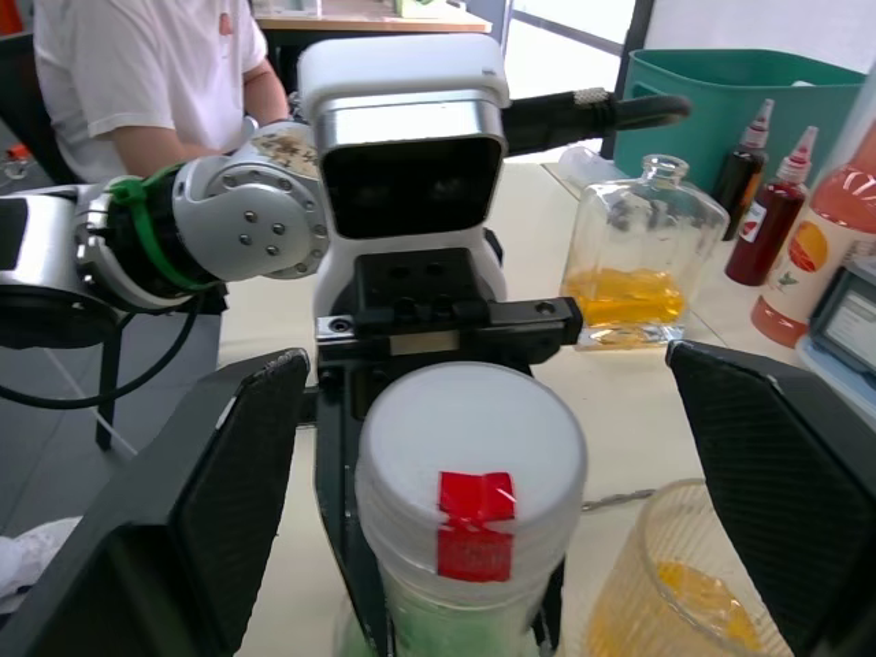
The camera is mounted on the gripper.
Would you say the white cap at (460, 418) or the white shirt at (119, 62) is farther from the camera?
white shirt
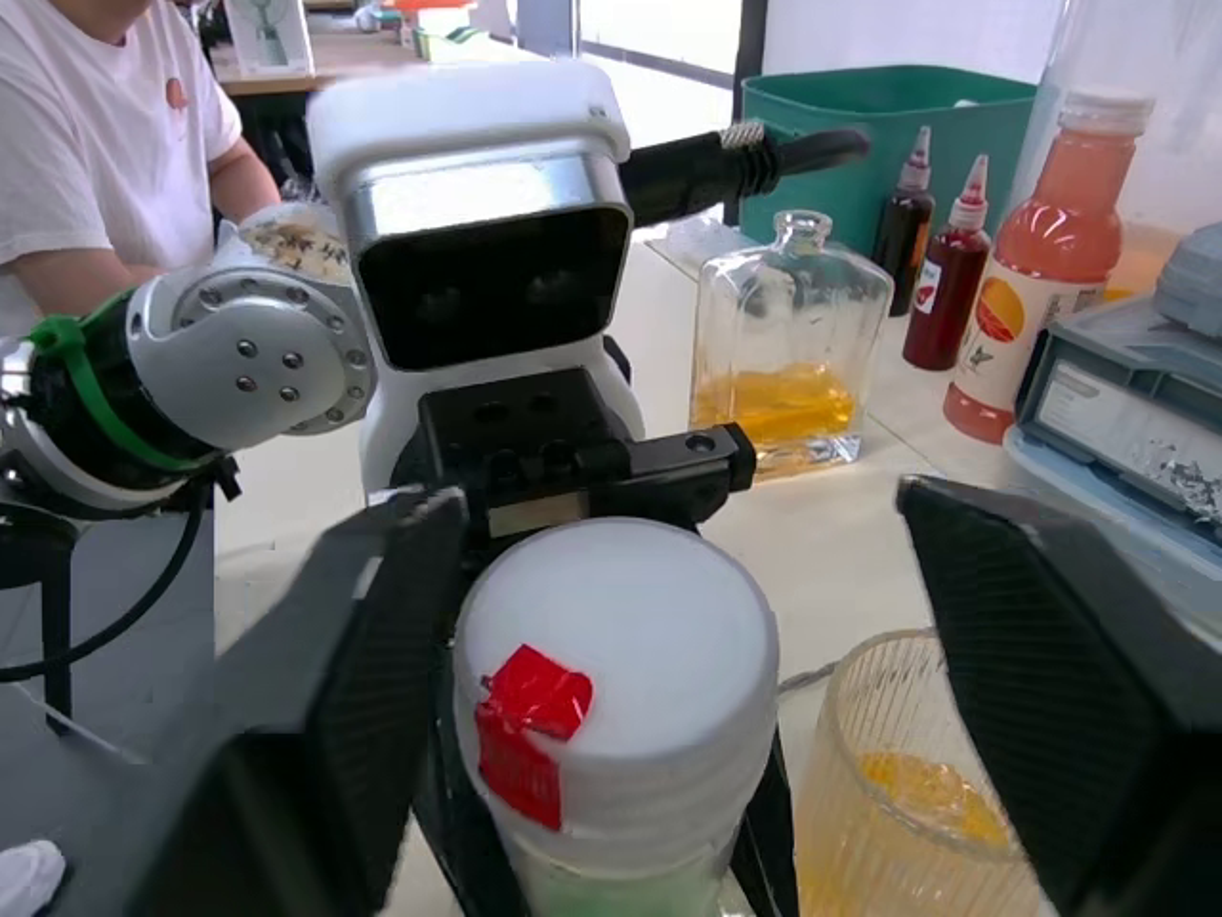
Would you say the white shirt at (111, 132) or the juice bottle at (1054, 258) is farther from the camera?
white shirt
